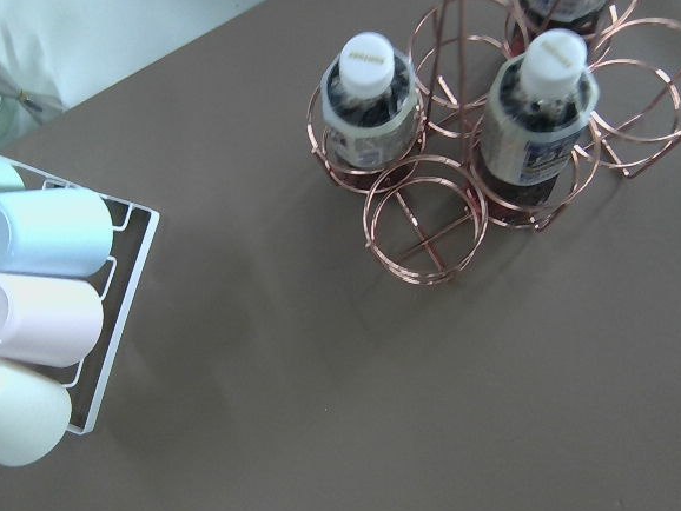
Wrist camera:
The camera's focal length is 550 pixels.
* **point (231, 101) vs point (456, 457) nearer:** Point (456, 457).
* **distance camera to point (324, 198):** 0.50m.
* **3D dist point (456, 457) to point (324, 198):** 0.25m.
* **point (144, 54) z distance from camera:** 0.65m.
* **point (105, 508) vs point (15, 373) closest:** Point (15, 373).
